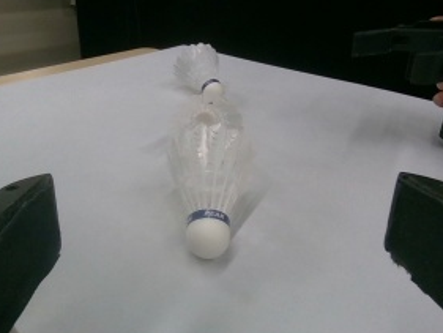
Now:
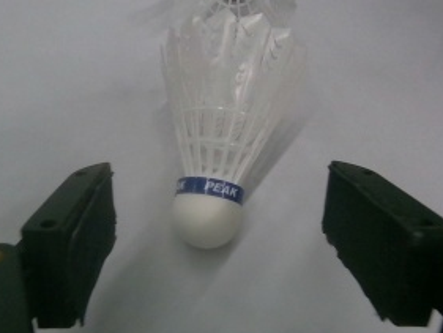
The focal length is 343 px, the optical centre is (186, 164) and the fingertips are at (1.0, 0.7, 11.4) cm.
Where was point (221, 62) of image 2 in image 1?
[203, 149]
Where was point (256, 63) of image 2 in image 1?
[222, 147]
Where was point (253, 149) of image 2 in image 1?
[230, 193]
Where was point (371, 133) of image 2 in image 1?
[310, 195]
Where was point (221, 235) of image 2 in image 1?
[219, 244]
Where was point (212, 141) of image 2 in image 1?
[204, 190]
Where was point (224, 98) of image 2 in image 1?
[208, 166]
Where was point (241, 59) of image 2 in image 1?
[214, 146]
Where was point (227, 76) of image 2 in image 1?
[208, 155]
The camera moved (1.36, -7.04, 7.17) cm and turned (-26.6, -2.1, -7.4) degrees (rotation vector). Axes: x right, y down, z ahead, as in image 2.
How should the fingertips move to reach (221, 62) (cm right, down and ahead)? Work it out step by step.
In image 1: (203, 149)
Lens distortion: small
Without the rotation = (203, 149) rotated by (26.6, 2.1, 7.4) degrees = (233, -23)
Parallax in y = -23 - 62 = -85 px
Pixels from centre = -23 - 164 = -187 px
Depth = (focal length × move down - pixels from centre × move ahead) / parallax = (343 × (-7.04) - (-187) × 7.17) / (-85) = (-2414.72 - (-1340.79)) / (-85) = -1073.93 / (-85) = 12.6 cm
Right of the camera = (x - centre x) × depth / focal length = (221 - 186) × 12.6 / 343 = 1.3 cm
Down from the camera = (y - centre y) × depth / focal length = (62 - 164) × 12.6 / 343 = -3.7 cm
Offset = (right, down, depth) - fingertips = (1.3, -3.7, 12.6) - (1.0, 0.7, 11.4) = (0.3, -4.4, 1.2) cm
Between the fingers? no
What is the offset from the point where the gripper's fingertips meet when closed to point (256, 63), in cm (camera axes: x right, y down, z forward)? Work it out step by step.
In image 1: (222, 147)
Lens distortion: small
Without the rotation = (222, 147) rotated by (26.6, 2.1, 7.4) degrees = (255, -23)
Parallax in y = -23 - 63 = -86 px
Pixels from centre = -23 - 164 = -187 px
Depth = (focal length × move down - pixels from centre × move ahead) / parallax = (343 × (-7.04) - (-187) × 7.17) / (-86) = (-2414.72 - (-1340.79)) / (-86) = -1073.93 / (-86) = 12.5 cm
Right of the camera = (x - centre x) × depth / focal length = (256 - 186) × 12.5 / 343 = 2.6 cm
Down from the camera = (y - centre y) × depth / focal length = (63 - 164) × 12.5 / 343 = -3.7 cm
Offset = (right, down, depth) - fingertips = (2.6, -3.7, 12.5) - (1.0, 0.7, 11.4) = (1.6, -4.4, 1.1) cm
Between the fingers? no
